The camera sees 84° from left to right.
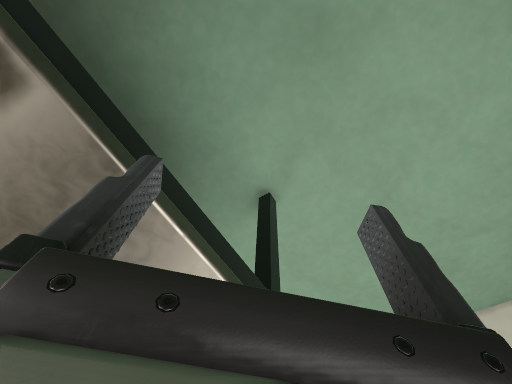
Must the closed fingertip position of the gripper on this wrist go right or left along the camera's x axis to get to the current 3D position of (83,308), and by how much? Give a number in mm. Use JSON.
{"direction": "left", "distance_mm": 37}

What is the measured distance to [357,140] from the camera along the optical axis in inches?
53.16

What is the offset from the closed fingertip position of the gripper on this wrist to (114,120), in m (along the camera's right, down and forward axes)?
(-0.294, -0.149, 0.425)

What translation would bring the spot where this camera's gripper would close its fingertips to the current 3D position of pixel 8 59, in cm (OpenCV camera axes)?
(-39.2, -21.0, 29.0)

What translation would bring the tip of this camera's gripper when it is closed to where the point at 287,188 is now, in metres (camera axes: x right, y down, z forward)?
(0.160, -0.021, 1.332)

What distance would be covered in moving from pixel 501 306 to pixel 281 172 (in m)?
1.699

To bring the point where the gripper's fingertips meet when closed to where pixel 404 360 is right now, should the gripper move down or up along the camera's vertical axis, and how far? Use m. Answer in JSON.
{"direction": "down", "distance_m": 0.031}

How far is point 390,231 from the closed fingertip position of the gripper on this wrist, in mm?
63

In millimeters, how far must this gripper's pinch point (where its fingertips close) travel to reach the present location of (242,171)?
1302

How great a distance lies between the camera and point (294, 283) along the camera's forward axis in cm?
180.3

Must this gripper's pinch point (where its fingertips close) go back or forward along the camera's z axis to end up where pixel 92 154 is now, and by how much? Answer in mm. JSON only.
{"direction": "forward", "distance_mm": 360}

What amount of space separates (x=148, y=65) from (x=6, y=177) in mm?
861

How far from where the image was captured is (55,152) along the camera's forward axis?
0.514 m

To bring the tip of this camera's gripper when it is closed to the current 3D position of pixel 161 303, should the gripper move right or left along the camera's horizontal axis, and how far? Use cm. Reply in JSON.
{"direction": "left", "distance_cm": 2.4}

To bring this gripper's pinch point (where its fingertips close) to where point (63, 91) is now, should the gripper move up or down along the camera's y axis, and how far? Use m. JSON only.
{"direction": "up", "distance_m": 0.171}

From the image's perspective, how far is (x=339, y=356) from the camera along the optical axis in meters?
0.055

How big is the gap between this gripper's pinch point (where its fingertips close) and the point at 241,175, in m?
1.312

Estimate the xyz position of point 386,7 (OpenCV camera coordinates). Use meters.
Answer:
(0.506, -0.716, 1.098)

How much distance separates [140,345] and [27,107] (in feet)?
1.929

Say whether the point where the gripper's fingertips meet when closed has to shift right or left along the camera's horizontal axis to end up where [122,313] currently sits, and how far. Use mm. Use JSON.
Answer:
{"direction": "left", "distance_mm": 30}
